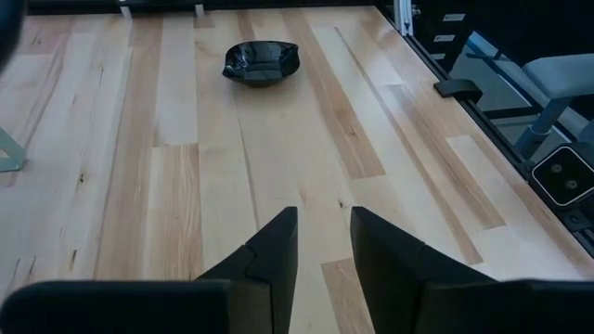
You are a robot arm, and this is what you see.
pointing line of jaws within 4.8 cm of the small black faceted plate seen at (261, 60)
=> Nope.
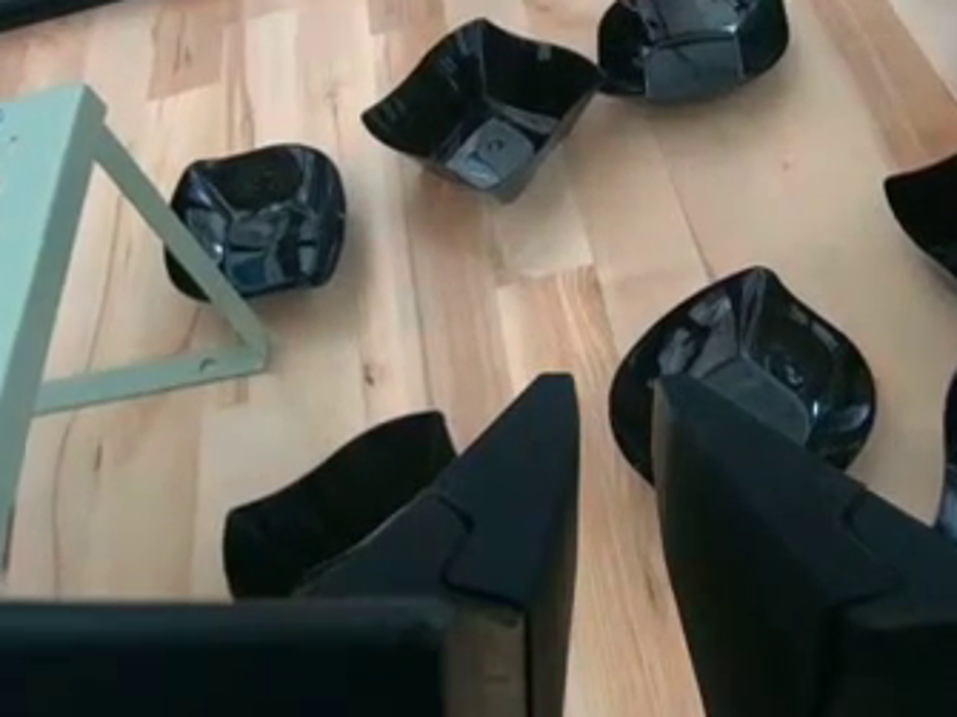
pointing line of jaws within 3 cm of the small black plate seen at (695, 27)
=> Nope.
